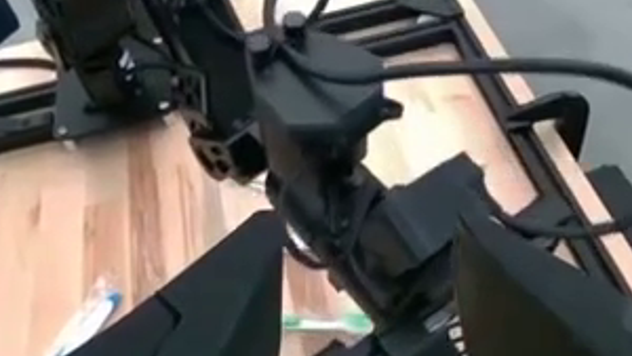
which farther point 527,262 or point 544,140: point 544,140
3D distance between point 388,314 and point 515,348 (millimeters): 272
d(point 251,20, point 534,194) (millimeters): 380
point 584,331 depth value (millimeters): 69
